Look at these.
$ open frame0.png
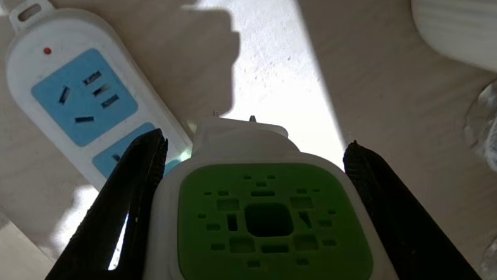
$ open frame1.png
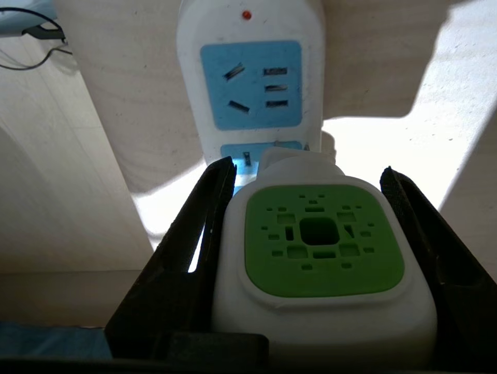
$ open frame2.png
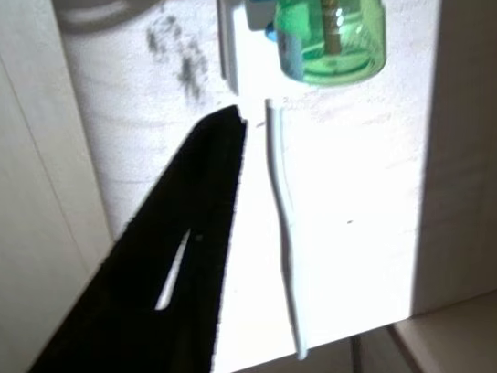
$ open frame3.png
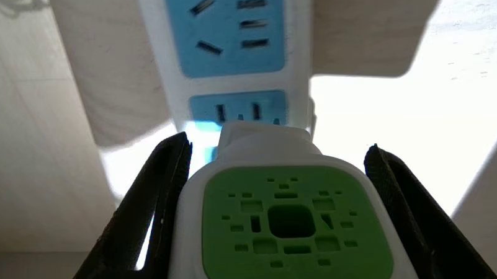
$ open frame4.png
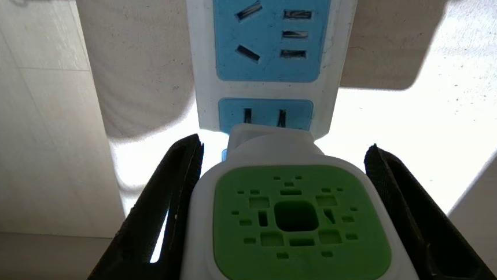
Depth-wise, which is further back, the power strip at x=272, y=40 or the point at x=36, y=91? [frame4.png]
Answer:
The point at x=36, y=91
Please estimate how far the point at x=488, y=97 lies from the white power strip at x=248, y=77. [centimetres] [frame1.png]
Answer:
12.3 cm
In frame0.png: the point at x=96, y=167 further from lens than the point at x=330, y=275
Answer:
Yes
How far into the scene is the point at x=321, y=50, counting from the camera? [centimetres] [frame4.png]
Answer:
11.5 cm
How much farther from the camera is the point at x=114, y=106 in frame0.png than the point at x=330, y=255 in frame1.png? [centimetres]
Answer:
11.5 cm
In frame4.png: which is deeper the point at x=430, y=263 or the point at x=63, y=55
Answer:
The point at x=63, y=55
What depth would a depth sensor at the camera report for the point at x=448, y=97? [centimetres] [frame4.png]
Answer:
17.3 cm
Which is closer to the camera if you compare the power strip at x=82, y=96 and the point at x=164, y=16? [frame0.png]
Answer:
The power strip at x=82, y=96
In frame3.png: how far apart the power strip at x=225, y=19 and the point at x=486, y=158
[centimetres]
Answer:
16.0 cm
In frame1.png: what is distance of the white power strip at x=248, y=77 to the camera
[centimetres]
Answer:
12.4 cm
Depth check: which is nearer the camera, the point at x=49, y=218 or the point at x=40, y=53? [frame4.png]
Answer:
The point at x=40, y=53
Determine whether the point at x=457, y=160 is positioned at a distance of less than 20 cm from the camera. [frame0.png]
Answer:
No
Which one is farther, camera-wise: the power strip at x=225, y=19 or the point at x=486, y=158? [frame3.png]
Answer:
The point at x=486, y=158
